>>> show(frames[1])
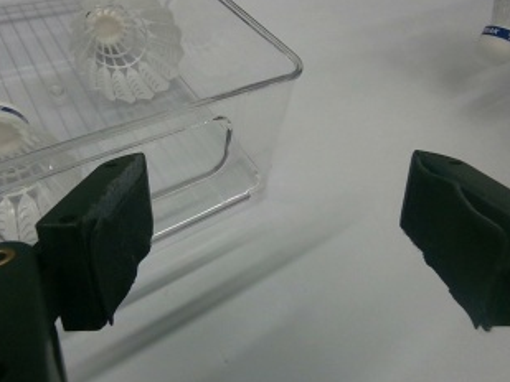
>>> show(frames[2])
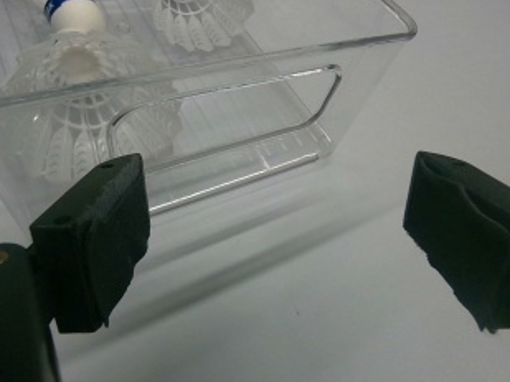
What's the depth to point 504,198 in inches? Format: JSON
{"estimate_in": 3.1}
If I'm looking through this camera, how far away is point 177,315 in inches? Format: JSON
{"estimate_in": 5.3}
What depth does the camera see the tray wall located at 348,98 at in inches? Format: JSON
{"estimate_in": 6.1}
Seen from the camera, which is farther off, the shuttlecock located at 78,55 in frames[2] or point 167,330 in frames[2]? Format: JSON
{"estimate": "shuttlecock located at 78,55 in frames[2]"}
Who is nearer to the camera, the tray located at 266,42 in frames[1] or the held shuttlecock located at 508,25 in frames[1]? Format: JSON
{"estimate": "tray"}
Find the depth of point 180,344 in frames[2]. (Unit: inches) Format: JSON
{"estimate_in": 5.1}
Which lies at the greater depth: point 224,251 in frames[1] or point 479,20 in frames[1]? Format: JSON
{"estimate": "point 479,20 in frames[1]"}
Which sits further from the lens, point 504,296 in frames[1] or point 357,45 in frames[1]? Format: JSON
{"estimate": "point 357,45 in frames[1]"}
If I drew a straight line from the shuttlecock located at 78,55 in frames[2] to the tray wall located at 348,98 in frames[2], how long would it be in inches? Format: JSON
{"estimate_in": 4.8}
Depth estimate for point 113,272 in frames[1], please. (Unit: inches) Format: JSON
{"estimate_in": 3.1}
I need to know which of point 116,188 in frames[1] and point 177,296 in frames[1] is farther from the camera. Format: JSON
{"estimate": "point 177,296 in frames[1]"}
